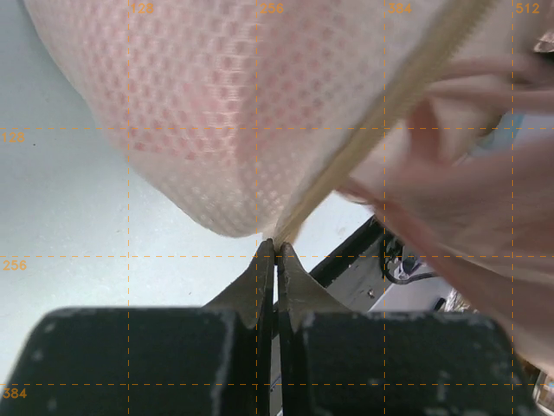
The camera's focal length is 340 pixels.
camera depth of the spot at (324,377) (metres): 0.03
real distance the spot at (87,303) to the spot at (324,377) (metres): 0.19
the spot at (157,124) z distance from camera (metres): 0.12
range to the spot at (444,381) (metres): 0.03
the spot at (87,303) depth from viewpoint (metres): 0.18
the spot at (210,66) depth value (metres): 0.11
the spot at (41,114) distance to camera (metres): 0.14
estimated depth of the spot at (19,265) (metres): 0.15
